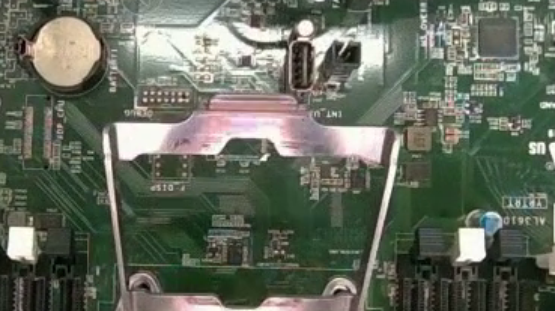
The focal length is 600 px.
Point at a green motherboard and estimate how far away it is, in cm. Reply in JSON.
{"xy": [533, 95], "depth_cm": 16.8}
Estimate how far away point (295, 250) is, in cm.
16.8
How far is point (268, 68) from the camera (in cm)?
17.1
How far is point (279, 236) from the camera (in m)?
0.168
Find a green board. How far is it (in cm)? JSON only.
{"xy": [459, 71], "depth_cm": 16.9}
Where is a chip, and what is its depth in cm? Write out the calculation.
Location: (497, 30)
Edges: (497, 18), (497, 57)
Size in pixels = 57 - 18 = 39 px
Real size ≈ 1.1 cm
Depth = focal length · real size / size in pixels = 600 · 1.1 / 39 = 16.9 cm
